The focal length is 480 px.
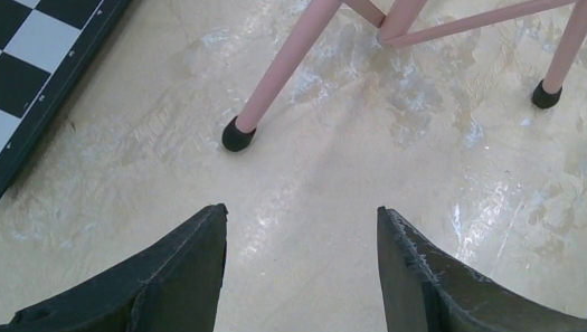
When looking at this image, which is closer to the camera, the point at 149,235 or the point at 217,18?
the point at 149,235

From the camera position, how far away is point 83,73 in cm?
33.5

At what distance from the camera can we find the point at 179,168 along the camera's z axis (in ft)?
1.106

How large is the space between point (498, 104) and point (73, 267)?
329 mm

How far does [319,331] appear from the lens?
0.321 meters

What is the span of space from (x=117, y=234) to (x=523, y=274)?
285 millimetres

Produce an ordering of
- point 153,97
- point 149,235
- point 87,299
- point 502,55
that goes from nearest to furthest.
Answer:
point 87,299 < point 149,235 < point 153,97 < point 502,55

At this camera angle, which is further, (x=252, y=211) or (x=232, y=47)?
(x=232, y=47)

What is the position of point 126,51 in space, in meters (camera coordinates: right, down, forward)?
(-0.120, -0.083, 0.353)

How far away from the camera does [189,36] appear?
361mm

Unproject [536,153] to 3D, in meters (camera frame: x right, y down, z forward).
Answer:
(0.192, -0.010, 0.367)

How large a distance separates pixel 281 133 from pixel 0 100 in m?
0.182

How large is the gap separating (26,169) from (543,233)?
0.368m

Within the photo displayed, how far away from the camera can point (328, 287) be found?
0.328 meters

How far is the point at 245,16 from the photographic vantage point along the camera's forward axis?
1.212 ft

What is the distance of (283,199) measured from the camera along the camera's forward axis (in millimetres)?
339

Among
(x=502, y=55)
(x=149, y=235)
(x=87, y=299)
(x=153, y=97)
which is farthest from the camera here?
(x=502, y=55)

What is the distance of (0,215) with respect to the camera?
0.319 m

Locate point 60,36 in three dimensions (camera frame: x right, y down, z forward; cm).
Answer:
(-15.7, -8.8, 32.9)

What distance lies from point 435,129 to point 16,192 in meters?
0.295

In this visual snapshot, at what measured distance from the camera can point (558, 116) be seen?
0.376m

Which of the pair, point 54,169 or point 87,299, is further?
point 54,169

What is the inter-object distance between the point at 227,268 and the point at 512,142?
236 mm
